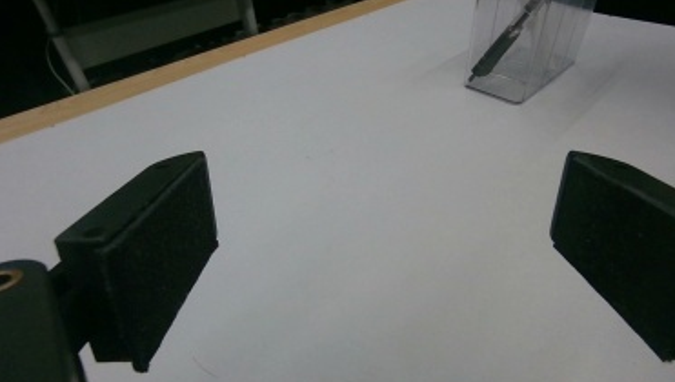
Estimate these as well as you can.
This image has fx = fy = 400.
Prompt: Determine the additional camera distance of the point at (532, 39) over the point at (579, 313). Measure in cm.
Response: 11.9

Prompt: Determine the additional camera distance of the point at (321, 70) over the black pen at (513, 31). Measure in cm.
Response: 11.2

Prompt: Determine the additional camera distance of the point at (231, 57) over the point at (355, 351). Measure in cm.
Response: 32.8

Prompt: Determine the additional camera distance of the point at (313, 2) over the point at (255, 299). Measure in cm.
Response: 224.7

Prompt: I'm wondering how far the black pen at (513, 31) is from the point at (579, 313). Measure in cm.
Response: 23.0

